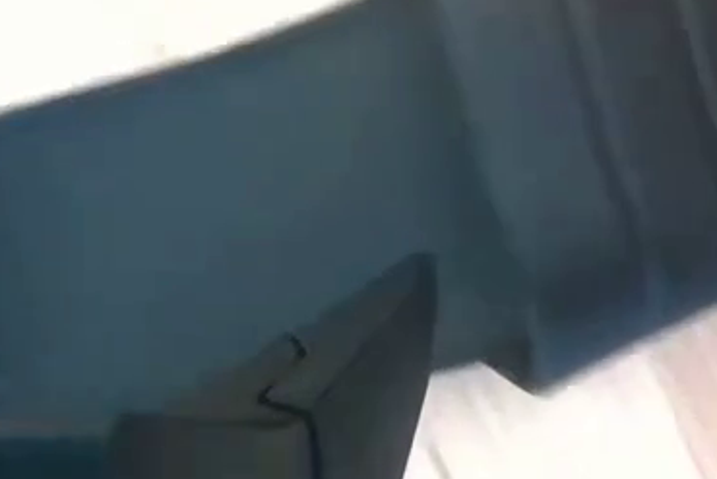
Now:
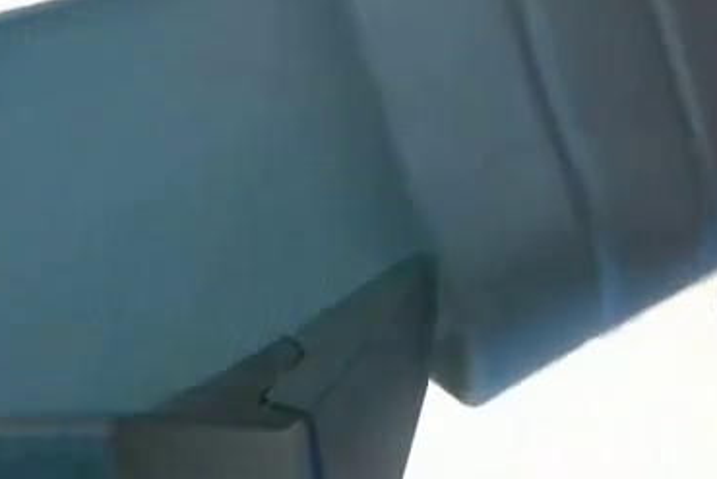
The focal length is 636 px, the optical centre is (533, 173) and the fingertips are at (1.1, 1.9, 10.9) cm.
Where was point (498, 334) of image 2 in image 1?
[559, 332]
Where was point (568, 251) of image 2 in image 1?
[617, 256]
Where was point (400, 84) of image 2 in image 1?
[488, 124]
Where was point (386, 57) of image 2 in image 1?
[478, 102]
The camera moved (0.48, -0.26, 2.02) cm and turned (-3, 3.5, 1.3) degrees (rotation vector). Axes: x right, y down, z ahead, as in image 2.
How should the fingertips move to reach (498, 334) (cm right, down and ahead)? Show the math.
In image 1: (559, 332)
Lens distortion: small
With the camera's turn undone = (559, 332) rotated by (3, -3.5, -1.3) degrees = (523, 297)
Parallax in y = 297 - 334 = -37 px
Pixels from centre = 297 - 173 = 124 px
Depth = (focal length × move down - pixels from centre × move ahead) / parallax = (636 × (-0.26) - 124 × 2.02) / (-37) = (-165.36 - 250.48) / (-37) = -415.84 / (-37) = 11.2 cm
Right of the camera = (x - centre x) × depth / focal length = (498 - 533) × 11.2 / 636 = -0.6 cm
Down from the camera = (y - centre y) × depth / focal length = (334 - 173) × 11.2 / 636 = 2.8 cm
From the fingertips = (right, down, depth) - fingertips = (-0.6, 2.8, 11.2) - (1.1, 1.9, 10.9) = (-1.7, 0.9, 0.3) cm
Between the fingers? maybe
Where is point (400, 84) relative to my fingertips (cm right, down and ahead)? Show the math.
In image 1: (488, 124)
Lens distortion: small
With the camera's turn undone = (488, 124) rotated by (3, -3.5, -1.3) degrees = (447, 91)
Parallax in x = 447 - 400 = 47 px
Pixels from centre = 447 - 533 = -86 px
Depth = (focal length × move right - pixels from centre × move ahead) / parallax = (636 × 0.48 - (-86) × 2.02) / 47 = (305.28 - (-173.72)) / 47 = 479 / 47 = 10.2 cm
Right of the camera = (x - centre x) × depth / focal length = (400 - 533) × 10.2 / 636 = -2.1 cm
Down from the camera = (y - centre y) × depth / focal length = (84 - 173) × 10.2 / 636 = -1.4 cm
From the fingertips = (right, down, depth) - fingertips = (-2.1, -1.4, 10.2) - (1.1, 1.9, 10.9) = (-3.2, -3.3, -0.7) cm
Between the fingers? no
